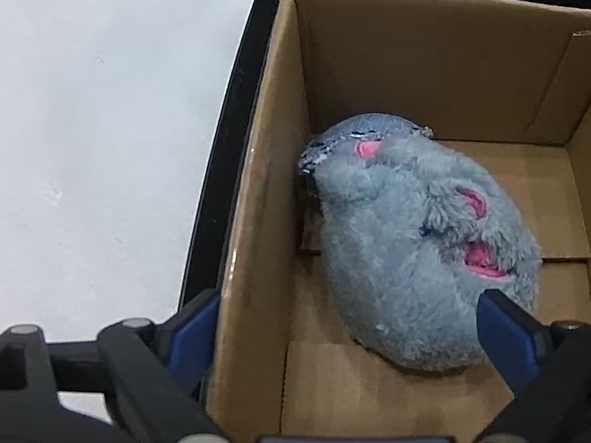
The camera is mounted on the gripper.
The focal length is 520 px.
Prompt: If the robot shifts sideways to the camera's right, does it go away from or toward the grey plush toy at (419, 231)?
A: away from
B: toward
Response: B

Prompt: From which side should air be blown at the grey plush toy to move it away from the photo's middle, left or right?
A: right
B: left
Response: B

